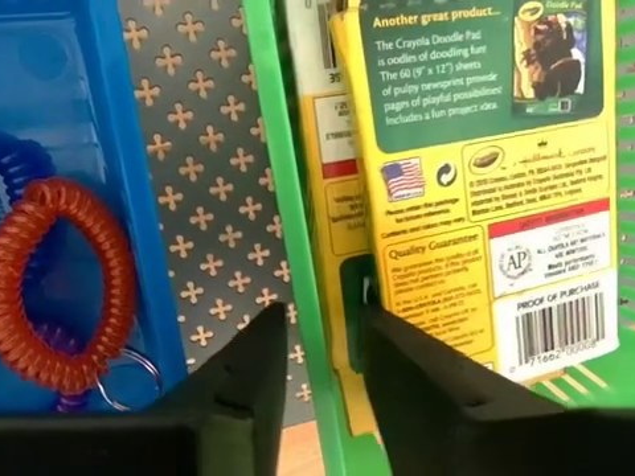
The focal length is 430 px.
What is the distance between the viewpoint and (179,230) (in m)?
0.133

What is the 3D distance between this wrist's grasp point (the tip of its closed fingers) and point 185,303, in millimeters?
53

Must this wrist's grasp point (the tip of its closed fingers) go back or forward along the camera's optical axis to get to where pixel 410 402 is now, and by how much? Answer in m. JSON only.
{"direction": "back", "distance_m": 0.034}

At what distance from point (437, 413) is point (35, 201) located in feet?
0.368

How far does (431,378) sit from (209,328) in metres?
0.092

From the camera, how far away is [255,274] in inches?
5.63

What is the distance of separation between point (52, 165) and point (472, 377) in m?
0.121

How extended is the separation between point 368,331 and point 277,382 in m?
0.027

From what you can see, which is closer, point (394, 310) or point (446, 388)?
point (446, 388)

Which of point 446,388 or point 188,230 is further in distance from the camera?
point 188,230

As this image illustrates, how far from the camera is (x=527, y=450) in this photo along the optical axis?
0.152ft

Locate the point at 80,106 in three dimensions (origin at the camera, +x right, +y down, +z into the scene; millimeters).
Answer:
(-69, -38, 119)

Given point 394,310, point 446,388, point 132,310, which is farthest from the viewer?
point 132,310

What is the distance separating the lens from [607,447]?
37 millimetres

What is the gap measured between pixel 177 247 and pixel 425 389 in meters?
0.091

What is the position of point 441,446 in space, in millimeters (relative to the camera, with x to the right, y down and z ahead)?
(18, 31, 65)

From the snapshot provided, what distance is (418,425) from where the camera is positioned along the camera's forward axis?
72 millimetres

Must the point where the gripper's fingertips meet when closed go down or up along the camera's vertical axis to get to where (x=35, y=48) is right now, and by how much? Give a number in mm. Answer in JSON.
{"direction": "up", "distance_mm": 73}

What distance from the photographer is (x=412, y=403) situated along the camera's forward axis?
0.075 meters

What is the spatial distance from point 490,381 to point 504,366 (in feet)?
0.186

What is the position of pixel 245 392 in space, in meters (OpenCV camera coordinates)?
(-0.011, 0.022, 0.061)

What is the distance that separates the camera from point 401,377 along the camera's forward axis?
7.9 centimetres

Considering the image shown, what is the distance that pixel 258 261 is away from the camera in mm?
143

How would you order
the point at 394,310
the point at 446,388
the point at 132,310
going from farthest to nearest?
the point at 132,310 > the point at 394,310 > the point at 446,388

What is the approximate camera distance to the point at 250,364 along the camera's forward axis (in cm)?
7.0

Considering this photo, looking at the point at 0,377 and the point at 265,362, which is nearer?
the point at 265,362

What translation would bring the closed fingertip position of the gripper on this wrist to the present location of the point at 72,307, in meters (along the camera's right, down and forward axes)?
(-0.079, 0.002, 0.019)
